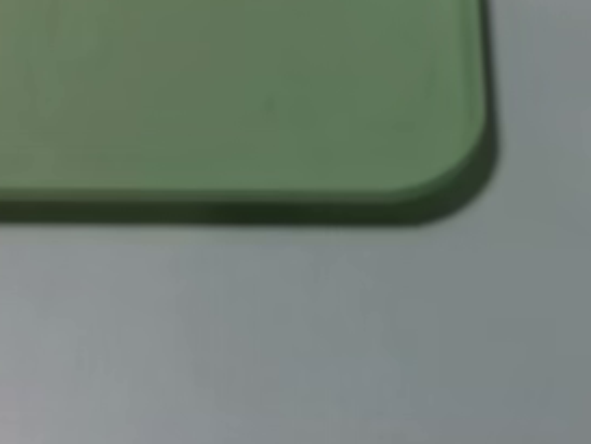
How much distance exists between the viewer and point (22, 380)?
0.38 metres

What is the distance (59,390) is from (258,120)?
0.10 m

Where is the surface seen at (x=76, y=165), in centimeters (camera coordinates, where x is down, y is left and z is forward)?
(-1.7, 6.6, 41.0)

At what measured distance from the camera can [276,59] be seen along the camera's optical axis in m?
0.43

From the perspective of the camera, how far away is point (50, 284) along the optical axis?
0.39m

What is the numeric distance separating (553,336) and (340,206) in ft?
0.25

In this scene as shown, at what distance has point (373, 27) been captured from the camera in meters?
0.44

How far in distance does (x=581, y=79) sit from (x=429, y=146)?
57 millimetres

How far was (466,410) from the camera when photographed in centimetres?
36.9

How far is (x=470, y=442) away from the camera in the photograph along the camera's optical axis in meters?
0.36

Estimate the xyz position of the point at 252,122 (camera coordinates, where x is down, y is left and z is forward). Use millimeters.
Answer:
(-31, 14, 418)

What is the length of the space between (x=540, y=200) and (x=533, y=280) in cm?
2.8

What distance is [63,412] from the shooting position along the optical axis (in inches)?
14.63

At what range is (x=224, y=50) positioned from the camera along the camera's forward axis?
43.1cm

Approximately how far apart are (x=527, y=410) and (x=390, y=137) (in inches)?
3.89

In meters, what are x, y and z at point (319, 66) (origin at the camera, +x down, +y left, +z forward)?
(-0.051, -0.008, 0.428)

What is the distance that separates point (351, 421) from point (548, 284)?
0.238 feet

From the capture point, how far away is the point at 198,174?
408mm
